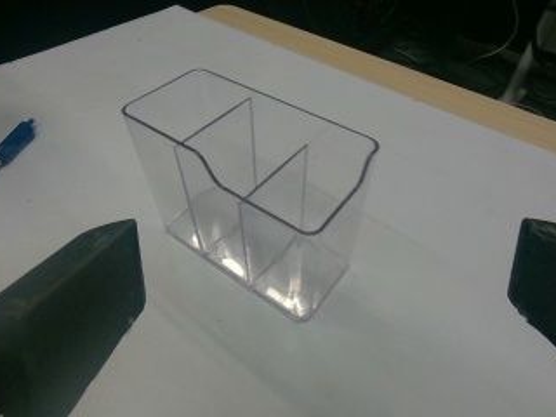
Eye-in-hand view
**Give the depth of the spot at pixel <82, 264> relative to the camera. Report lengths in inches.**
About 2.7in

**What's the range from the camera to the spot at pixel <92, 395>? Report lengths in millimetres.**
About 204mm

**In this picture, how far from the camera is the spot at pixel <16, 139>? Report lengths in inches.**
About 13.5in

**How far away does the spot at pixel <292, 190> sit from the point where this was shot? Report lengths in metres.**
About 0.222m

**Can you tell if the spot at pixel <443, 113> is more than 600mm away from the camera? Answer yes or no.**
No

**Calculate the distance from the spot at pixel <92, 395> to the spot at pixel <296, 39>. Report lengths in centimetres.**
About 49.5cm

